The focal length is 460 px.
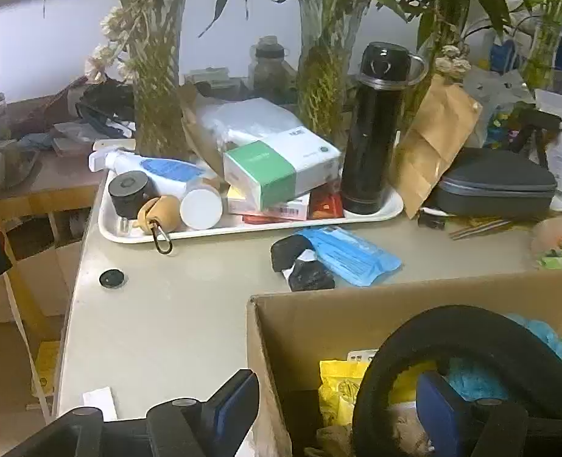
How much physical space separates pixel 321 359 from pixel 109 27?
15.17 inches

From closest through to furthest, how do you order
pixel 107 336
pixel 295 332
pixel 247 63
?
pixel 295 332 < pixel 107 336 < pixel 247 63

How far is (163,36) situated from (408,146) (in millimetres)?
406

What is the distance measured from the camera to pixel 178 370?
41.1cm

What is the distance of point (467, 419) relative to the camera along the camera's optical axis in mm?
94

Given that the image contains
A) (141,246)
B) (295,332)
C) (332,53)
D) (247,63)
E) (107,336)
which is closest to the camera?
(295,332)

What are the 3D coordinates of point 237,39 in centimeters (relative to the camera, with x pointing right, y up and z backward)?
(-12.3, 49.7, -111.6)

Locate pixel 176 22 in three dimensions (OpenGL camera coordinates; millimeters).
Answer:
(-161, 307, -611)

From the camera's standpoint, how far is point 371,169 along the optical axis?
61.5 centimetres

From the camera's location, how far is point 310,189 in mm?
614

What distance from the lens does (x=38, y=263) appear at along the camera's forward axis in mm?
924

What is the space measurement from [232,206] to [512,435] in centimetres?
55.5

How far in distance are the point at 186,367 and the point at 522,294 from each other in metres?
0.31

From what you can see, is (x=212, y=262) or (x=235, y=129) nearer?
(x=212, y=262)

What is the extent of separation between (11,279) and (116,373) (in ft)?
1.73

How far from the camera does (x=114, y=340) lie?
43.6cm

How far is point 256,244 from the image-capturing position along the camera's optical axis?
1.891 feet

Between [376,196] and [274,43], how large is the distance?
549 mm

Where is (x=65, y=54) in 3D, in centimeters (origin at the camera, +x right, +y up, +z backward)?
(-58.6, 47.3, -105.1)

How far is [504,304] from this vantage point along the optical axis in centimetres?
28.8

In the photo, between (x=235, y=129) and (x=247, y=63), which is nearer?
(x=235, y=129)

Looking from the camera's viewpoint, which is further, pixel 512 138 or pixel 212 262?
pixel 512 138

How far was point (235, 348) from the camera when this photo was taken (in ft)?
1.43
